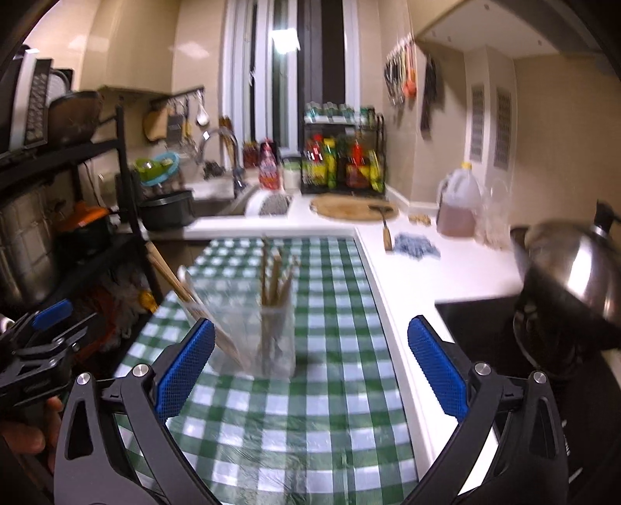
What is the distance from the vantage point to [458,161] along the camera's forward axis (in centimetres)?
72.5

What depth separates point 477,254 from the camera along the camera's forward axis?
587 mm

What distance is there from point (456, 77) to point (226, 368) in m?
1.099

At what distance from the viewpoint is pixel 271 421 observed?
0.266 m

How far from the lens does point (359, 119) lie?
1.008 meters

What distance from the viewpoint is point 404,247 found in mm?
582

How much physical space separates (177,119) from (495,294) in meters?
1.609

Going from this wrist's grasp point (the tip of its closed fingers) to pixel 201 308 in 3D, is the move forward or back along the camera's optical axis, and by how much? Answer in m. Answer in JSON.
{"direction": "forward", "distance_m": 0.140}

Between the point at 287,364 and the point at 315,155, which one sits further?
the point at 315,155

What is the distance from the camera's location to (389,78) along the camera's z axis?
0.835 meters

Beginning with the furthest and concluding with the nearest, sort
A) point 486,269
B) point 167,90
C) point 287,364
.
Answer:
point 167,90 > point 486,269 > point 287,364

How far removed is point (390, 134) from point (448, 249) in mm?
646

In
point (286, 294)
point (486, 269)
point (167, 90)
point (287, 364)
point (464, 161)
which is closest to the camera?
point (286, 294)

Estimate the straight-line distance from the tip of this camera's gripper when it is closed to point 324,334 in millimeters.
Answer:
311

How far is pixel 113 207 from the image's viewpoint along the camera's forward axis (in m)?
0.897

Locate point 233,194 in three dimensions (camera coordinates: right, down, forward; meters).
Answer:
(-0.390, -0.305, 1.148)

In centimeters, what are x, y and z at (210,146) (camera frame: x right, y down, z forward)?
(-56.4, -60.7, 115.9)

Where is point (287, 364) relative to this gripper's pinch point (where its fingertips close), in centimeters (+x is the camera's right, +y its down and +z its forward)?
(-3.6, 12.5, 19.4)

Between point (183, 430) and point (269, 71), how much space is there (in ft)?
5.037

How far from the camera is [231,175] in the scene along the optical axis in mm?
1128

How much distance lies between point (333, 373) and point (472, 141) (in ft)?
2.858

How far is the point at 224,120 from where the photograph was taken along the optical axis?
113.9cm

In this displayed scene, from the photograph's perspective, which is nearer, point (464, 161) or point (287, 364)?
point (287, 364)

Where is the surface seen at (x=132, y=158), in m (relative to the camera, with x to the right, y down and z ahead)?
(-1.040, -0.562, 1.025)

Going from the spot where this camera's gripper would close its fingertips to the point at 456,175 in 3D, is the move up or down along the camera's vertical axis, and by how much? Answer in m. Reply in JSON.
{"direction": "up", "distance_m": 0.288}

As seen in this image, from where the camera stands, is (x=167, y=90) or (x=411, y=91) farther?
(x=167, y=90)

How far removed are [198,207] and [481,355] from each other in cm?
119.7
